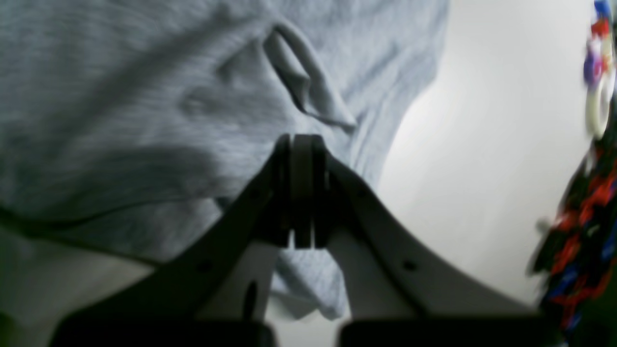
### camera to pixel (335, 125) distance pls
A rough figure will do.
17cm

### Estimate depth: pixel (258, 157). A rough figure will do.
15cm

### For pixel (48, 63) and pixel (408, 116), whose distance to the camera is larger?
pixel (408, 116)

